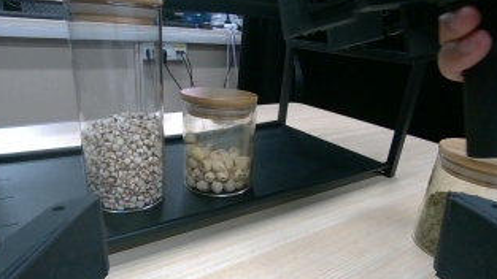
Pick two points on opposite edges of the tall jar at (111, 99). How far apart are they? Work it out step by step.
Actual size ~ 6.1 cm
Opposite edges: (79, 100), (163, 99)
Size in pixels = sqrt((163 - 79)**2 + (100 - 99)**2) = 84 px
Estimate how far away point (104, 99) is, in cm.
24.6
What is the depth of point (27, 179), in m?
0.330
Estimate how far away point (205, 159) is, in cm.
31.8
